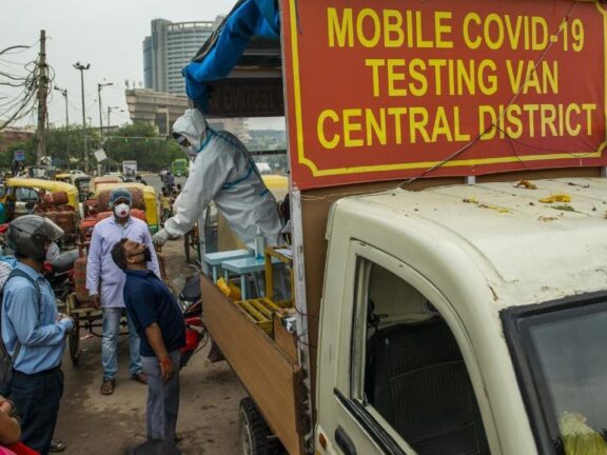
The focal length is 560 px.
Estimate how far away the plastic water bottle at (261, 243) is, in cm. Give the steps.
Edge pixels: (259, 228), (259, 259)
Real span ≈ 26.3 cm
Apparent span = 259 - 228 = 31 px
Depth = focal length · real span / apparent span = 560 · 26.3 / 31 = 475.1 cm
